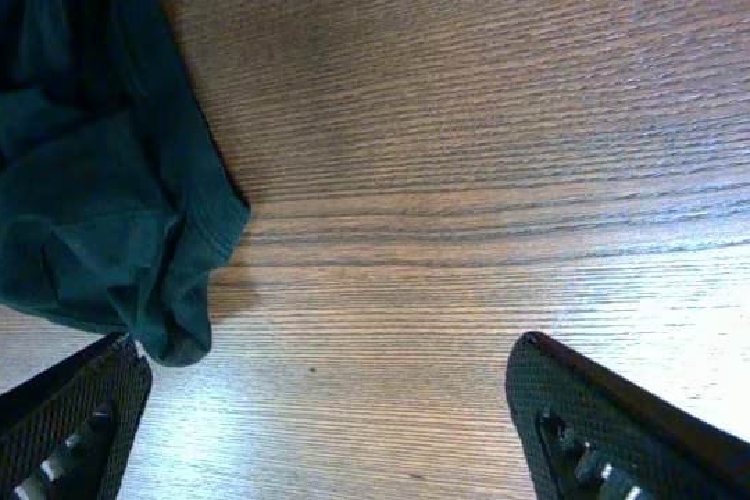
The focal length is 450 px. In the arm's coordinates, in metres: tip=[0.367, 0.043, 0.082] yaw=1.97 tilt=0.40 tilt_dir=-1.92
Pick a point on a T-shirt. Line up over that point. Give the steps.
T-shirt: at (68, 214)
Spot straight below the gripper: (395, 299)
Gap right in the image ≈ -0.119 m
Gap up in the image ≈ 0.035 m
Image right, in the arm's axes = (cos(yaw), sin(yaw)) = (cos(1.97), sin(1.97)) = (-0.389, 0.921)
Image up, in the arm's axes = (-sin(yaw), cos(yaw)) = (-0.921, -0.389)
Move = gap right × image right + gap up × image up = -0.119 × (-0.389, 0.921) + 0.035 × (-0.921, -0.389) = (0.014, -0.123) m
New position = tip + move = (0.367, 0.043) + (0.014, -0.123) = (0.381, -0.080) m
Length of the move = √(0.014² + (-0.123)²) = 0.124 m
Already lined up (within 0.02 m)? 0.124 ≥ 0.02, so no
